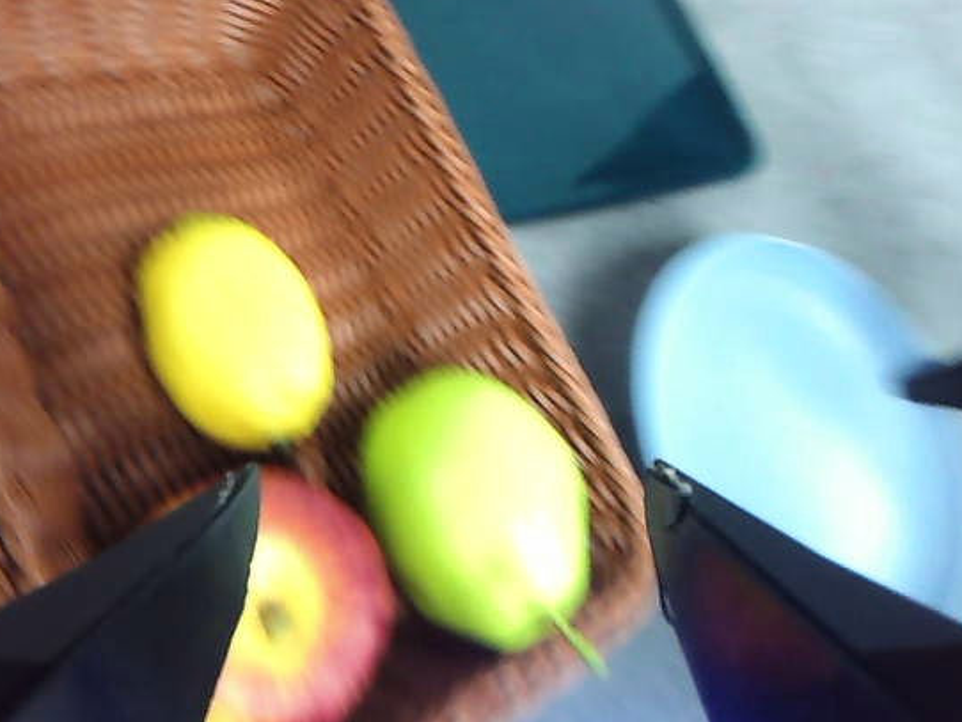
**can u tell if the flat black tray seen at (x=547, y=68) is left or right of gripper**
right

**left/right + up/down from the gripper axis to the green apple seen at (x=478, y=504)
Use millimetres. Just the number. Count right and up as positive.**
(7, -61)

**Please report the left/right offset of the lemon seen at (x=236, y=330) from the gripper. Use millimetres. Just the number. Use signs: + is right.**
-66

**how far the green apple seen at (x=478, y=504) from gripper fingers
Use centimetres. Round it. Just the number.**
11

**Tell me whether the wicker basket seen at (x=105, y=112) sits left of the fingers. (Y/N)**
Y

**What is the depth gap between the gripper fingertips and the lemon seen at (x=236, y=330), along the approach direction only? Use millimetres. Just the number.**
114

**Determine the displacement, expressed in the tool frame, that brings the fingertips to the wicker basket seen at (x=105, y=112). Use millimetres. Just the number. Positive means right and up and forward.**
(-133, 41, 203)

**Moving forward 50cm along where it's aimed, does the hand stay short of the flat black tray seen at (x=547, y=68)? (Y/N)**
N

